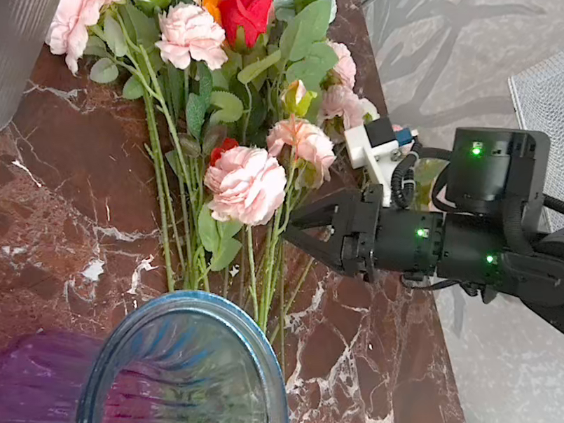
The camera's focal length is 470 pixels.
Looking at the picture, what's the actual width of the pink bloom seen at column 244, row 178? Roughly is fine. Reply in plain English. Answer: The pink bloom seen at column 244, row 178 has a width of 8cm.
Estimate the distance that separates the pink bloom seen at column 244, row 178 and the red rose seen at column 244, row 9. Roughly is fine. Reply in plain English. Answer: The distance separating the pink bloom seen at column 244, row 178 and the red rose seen at column 244, row 9 is roughly 17cm.
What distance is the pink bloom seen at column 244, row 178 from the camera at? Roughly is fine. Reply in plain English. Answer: The distance from the camera to the pink bloom seen at column 244, row 178 is 43cm.
